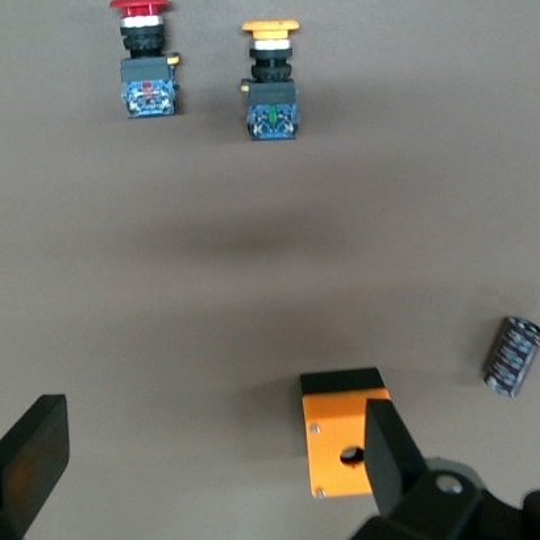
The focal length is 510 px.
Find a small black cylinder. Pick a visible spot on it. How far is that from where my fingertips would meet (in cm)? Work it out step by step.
Where the fingertips would meet: pixel (221, 411), depth ≈ 16.4 cm
Small black cylinder: pixel (514, 357), depth ≈ 42.5 cm
Ahead = object depth - fingertip depth = 42.5 - 16.4 = 26.1 cm
Right of the fingertips ≈ 22.8 cm
Down from the fingertips ≈ 5.1 cm
Straight-line distance = √(ahead² + right² + down²) = √(26.1² + 22.8² + 5.1²) = 35.0 cm
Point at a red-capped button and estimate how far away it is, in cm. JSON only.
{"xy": [146, 59], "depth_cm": 34.2}
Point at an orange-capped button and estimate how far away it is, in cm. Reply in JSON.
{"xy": [271, 79], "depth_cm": 35.0}
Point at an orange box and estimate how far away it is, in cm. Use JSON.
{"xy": [344, 449], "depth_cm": 40.6}
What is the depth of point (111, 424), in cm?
47.5
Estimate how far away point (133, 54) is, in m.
0.348
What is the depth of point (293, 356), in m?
0.452
